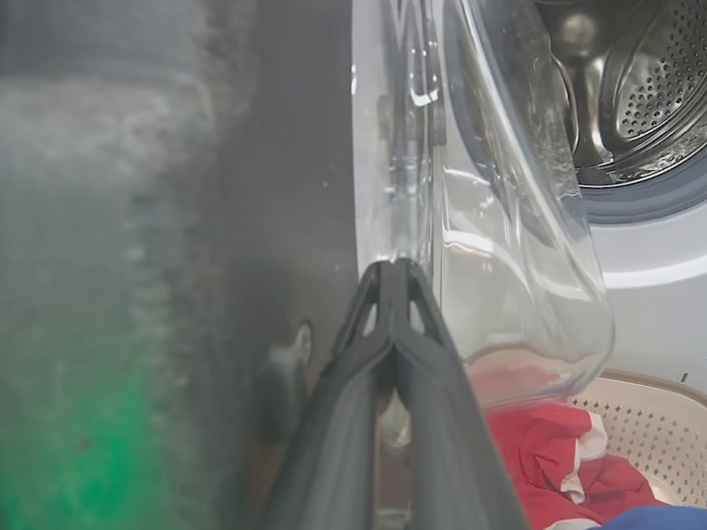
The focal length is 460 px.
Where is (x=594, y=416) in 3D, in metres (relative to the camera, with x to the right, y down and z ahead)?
(0.288, 0.183, 0.522)

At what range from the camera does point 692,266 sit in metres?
0.490

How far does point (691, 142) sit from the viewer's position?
0.451 metres

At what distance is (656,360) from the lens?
56.7 centimetres

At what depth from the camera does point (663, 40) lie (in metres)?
0.411

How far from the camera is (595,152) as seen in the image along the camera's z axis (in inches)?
19.56

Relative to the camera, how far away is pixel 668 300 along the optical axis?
0.513 metres

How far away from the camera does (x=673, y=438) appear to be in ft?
1.664

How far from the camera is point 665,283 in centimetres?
50.2

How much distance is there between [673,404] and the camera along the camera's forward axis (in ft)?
1.629
